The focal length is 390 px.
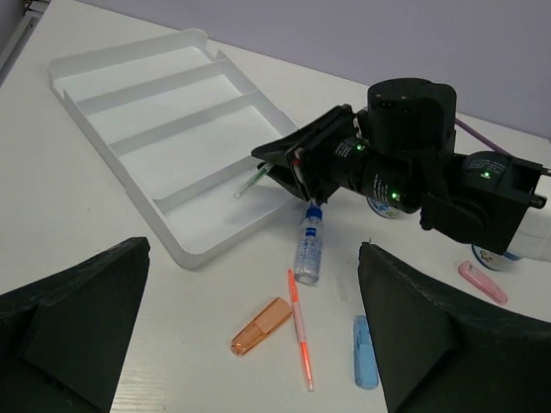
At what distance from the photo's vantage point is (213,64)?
25.12 inches

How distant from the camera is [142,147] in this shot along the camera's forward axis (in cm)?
52.4

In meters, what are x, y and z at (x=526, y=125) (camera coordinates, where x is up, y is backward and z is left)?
(0.188, -0.911, -0.587)

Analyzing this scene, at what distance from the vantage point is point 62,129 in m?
0.50

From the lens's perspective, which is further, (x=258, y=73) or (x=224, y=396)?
(x=258, y=73)

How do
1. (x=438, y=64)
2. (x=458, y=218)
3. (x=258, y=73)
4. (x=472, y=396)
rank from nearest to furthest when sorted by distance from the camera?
(x=472, y=396), (x=458, y=218), (x=258, y=73), (x=438, y=64)

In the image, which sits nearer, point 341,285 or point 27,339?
point 27,339

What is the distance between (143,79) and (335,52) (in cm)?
36.3

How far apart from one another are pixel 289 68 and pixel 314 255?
40.9 cm

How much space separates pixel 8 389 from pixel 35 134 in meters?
0.50

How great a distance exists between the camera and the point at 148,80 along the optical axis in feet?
1.85

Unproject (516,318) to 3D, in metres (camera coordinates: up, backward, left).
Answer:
(-0.023, -0.079, -0.049)

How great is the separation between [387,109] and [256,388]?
31.1cm

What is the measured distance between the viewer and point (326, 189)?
44.7 centimetres

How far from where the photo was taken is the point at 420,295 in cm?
9.1

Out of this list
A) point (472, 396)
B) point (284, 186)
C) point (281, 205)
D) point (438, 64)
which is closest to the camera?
point (472, 396)

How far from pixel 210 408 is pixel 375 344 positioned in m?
0.32

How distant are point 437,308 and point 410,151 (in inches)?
10.76

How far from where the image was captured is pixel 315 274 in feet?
1.60

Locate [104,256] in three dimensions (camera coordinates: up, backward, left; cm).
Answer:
(-1.6, -12.0, 5.4)

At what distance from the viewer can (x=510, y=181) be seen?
1.026 ft

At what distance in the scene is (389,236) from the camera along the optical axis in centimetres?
59.7

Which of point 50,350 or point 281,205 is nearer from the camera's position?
point 50,350
